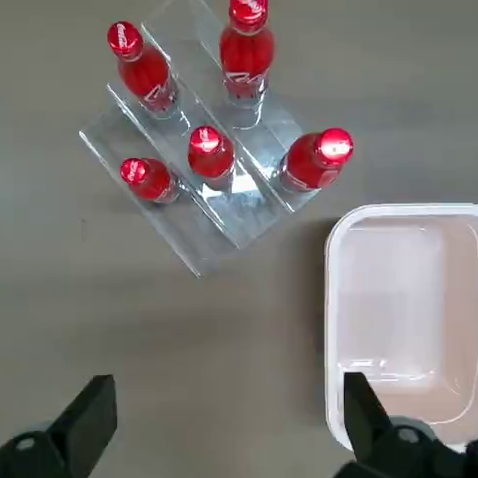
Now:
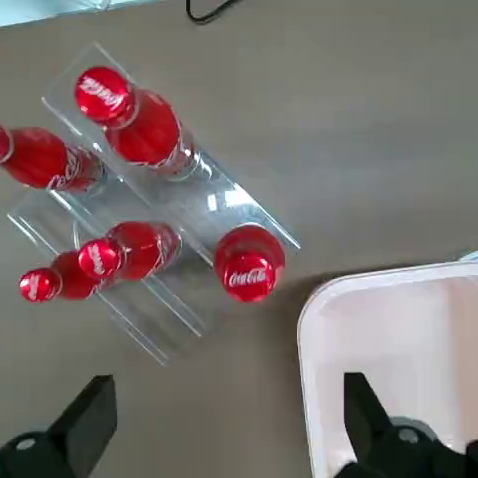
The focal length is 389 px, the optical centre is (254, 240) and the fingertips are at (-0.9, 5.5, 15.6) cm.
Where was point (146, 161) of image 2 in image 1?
[247, 72]
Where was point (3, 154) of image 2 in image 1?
[135, 55]
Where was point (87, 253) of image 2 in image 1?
[199, 135]
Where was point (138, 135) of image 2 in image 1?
[250, 47]
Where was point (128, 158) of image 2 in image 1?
[235, 68]
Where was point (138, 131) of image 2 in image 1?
[251, 44]
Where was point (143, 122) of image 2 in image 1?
[258, 37]
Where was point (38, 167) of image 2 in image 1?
[147, 75]
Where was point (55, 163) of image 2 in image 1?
[160, 75]
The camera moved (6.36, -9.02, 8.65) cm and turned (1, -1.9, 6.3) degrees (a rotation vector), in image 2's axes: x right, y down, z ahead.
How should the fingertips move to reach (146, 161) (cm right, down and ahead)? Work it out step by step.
In image 1: (247, 72)
Lens distortion: small
Without the rotation = (247, 72) rotated by (-1, 1.9, -6.3) degrees = (242, 81)
Disparity in x = 242 − 146 = 96 px
Pixels from centre = 242 − 254 = -12 px
Depth = (focal length × move right − pixels from centre × move ahead) ÷ disparity = (389 × 6.36 − (-12) × 8.65) ÷ 96 = (2474.04 − (-103.8)) ÷ 96 = 2577.84 ÷ 96 = 26.9 cm
Right of the camera = (x − centre x) × depth ÷ focal length = (146 − 254) × 26.9 ÷ 389 = -7.5 cm
Down from the camera = (y − centre y) × depth ÷ focal length = (161 − 240) × 26.9 ÷ 389 = -5.5 cm
Offset = (right, down, depth) − fingertips = (-7.5, -5.5, 26.9) − (-0.9, 5.5, 15.6) = (-6.6, -11.0, 11.3) cm
Would the fingertips close on that exact spot? no
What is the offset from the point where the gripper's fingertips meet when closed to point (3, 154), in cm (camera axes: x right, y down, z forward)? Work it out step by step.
In image 1: (135, 55)
Lens distortion: small
Without the rotation = (135, 55) rotated by (-1, 1.9, -6.3) degrees = (131, 78)
Disparity in x = 131 − 3 = 128 px
Pixels from centre = 131 − 254 = -123 px
Depth = (focal length × move right − pixels from centre × move ahead) ÷ disparity = (389 × 6.36 − (-123) × 8.65) ÷ 128 = (2474.04 − (-1063.95)) ÷ 128 = 3537.99 ÷ 128 = 27.6 cm
Right of the camera ≈ -18.0 cm
Down from the camera ≈ -6.2 cm
Offset = (right, down, depth) − fingertips = (-18.0, -6.2, 27.6) − (-0.9, 5.5, 15.6) = (-17.1, -11.7, 12.0) cm
Would the fingertips close on that exact spot? no
